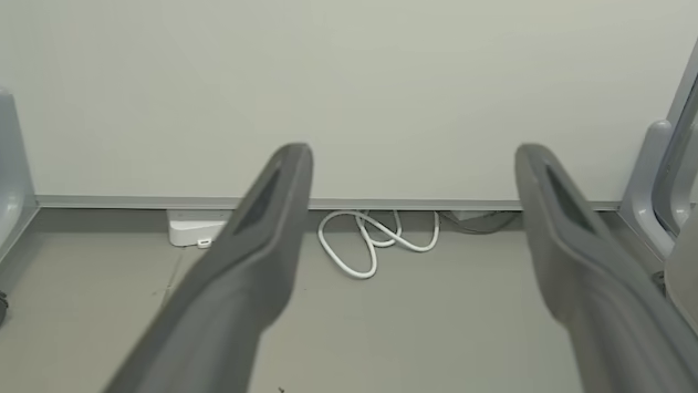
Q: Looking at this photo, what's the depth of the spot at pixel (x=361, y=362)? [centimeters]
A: 72.0
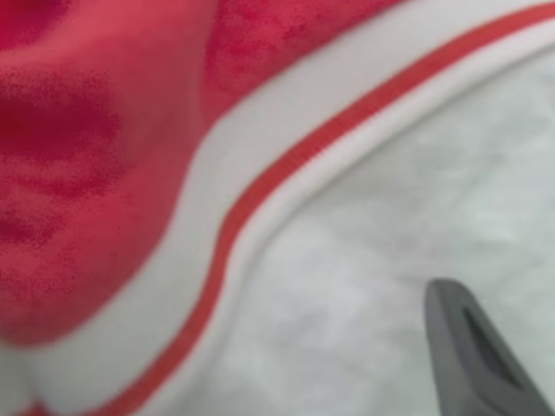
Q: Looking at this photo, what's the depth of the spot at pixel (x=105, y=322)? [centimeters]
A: 7.5
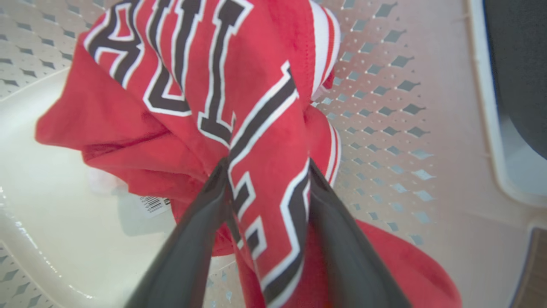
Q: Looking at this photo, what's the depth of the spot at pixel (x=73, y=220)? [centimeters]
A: 15.7
